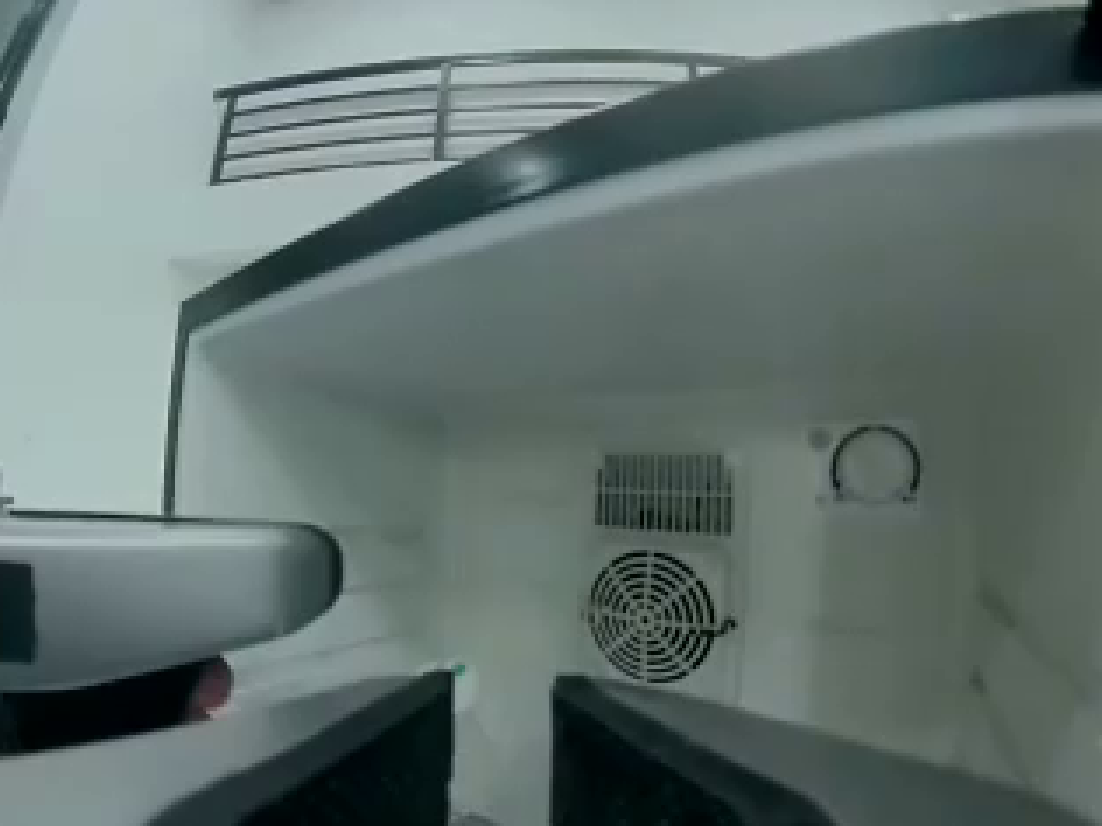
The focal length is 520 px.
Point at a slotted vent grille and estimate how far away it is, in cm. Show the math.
Position in the image: (645, 491)
Endpoints: (596, 495), (732, 495)
Size in the image = 732 - 596 = 136 px
Real size ≈ 8.6 cm
Depth = focal length × real size / size in the image = 520 × 8.6 / 136 = 32.9 cm
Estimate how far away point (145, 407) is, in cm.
280.7
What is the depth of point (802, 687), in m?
0.249
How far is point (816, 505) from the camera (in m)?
0.259
